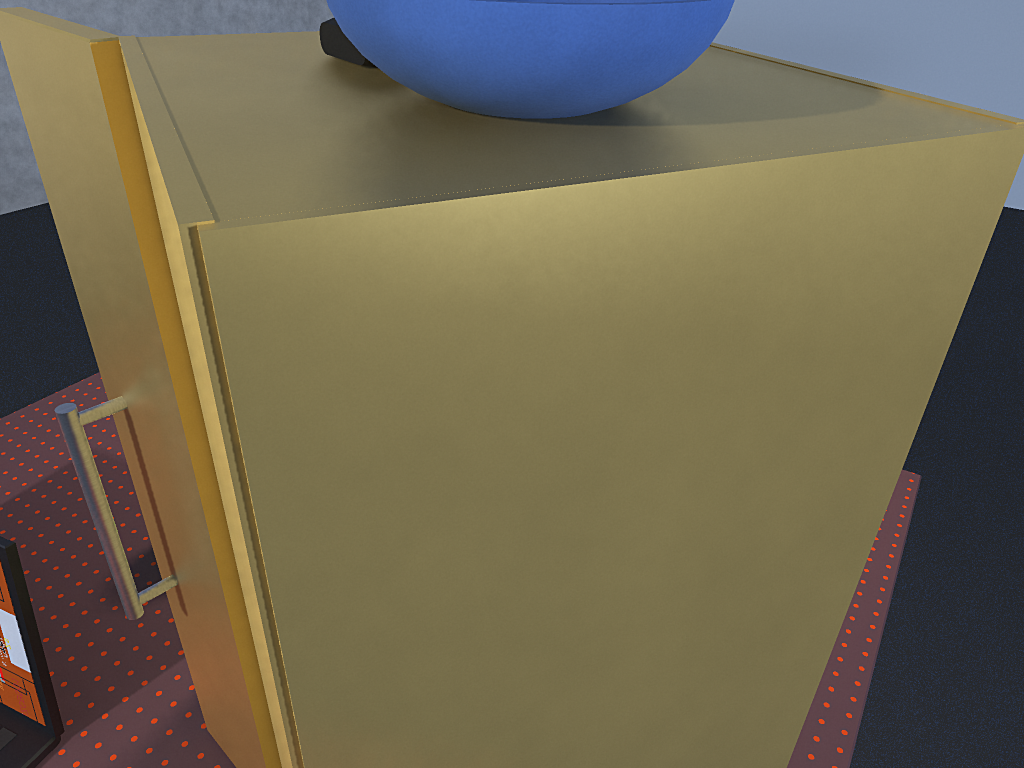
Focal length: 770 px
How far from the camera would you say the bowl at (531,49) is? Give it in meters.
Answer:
Around 0.173 meters
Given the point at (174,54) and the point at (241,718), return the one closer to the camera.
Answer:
The point at (174,54)
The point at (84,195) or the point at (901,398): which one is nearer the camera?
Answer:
The point at (901,398)
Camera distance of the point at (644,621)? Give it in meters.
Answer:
Around 0.261 meters
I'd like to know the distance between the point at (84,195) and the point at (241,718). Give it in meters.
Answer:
Around 0.376 meters
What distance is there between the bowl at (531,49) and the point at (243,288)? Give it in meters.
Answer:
Around 0.085 meters
